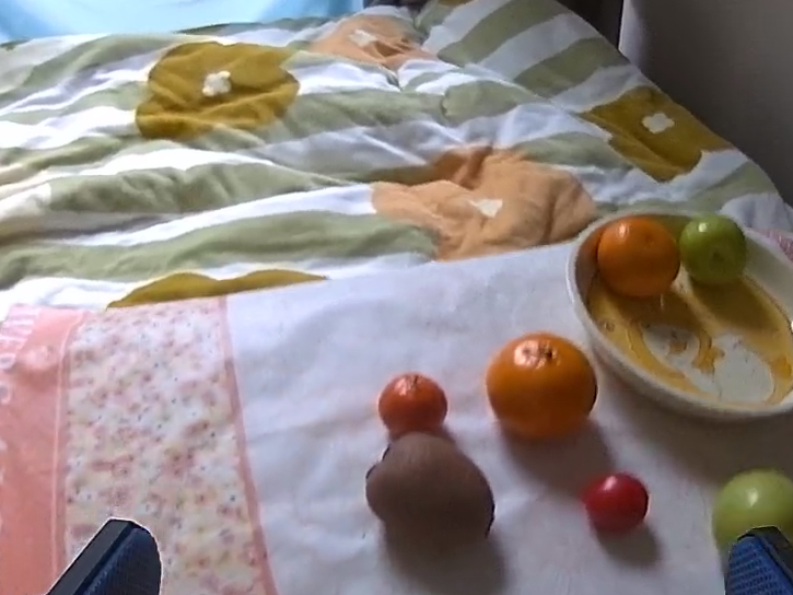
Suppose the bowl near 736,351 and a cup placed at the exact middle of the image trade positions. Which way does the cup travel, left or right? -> right
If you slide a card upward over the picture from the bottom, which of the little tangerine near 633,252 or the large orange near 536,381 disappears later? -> the little tangerine
